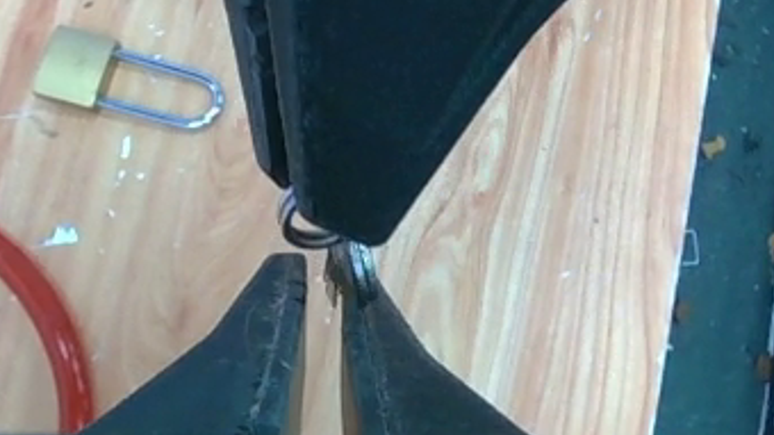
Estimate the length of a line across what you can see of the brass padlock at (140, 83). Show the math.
Real size: about 7.5 cm
Opposite edges: (42, 57), (225, 106)
Apparent size = sqrt((225 - 42)^2 + (106 - 57)^2) = 189 px
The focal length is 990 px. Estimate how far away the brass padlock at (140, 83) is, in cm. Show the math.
Depth = focal length * real size / apparent size = 990 * 7.5 / 189 = 39.3 cm
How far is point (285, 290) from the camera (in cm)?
13.0
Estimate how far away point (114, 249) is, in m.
0.373
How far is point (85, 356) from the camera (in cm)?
36.3
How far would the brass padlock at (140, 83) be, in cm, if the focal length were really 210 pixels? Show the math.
Depth = focal length * real size / apparent size = 210 * 7.5 / 189 = 8.3 cm
